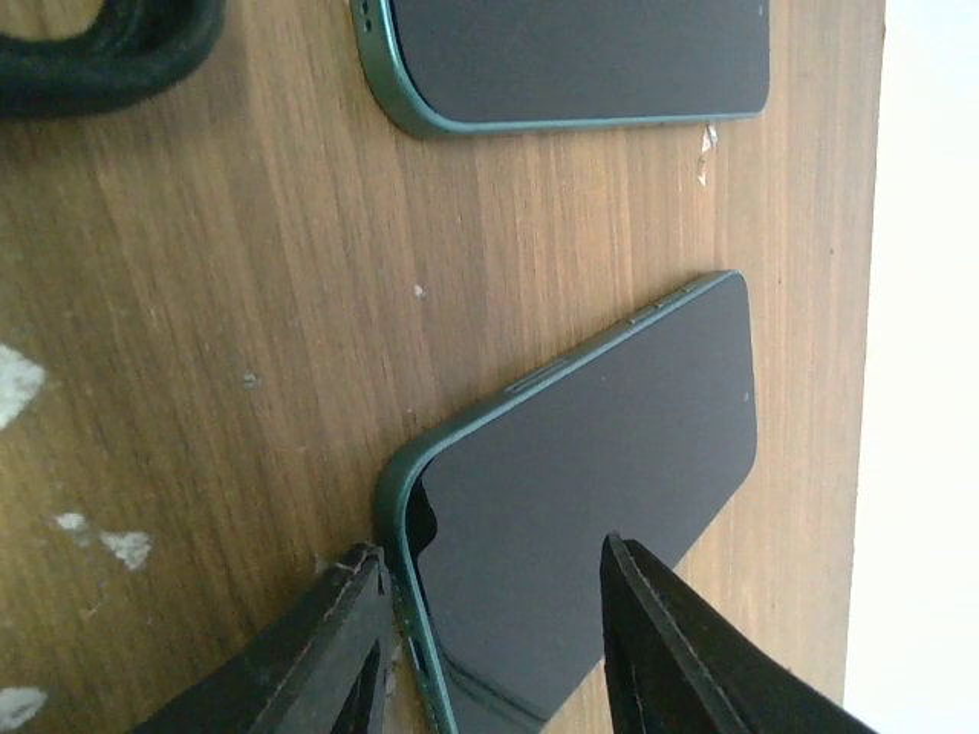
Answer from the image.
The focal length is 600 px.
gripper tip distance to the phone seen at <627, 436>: 6 cm
